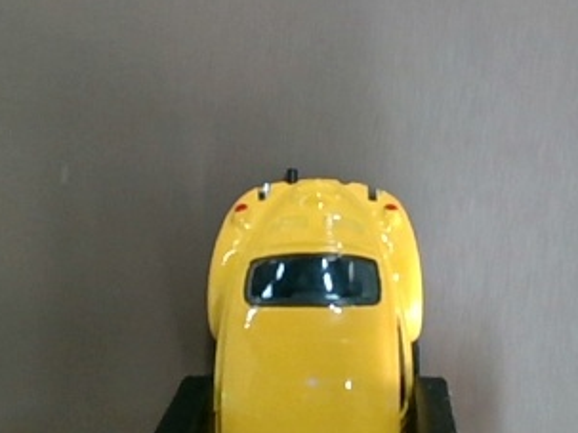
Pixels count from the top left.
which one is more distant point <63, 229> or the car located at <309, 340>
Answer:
Point <63, 229> is the farther one.
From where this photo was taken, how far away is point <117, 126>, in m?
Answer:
Point <117, 126> sits about 0.180 m away.
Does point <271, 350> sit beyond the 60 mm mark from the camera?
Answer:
Yes
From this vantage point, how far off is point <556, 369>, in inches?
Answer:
That's 6.8 in.
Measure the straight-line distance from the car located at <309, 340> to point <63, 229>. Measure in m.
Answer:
approx 0.073 m
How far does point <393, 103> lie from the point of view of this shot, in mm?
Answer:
Around 175 mm.
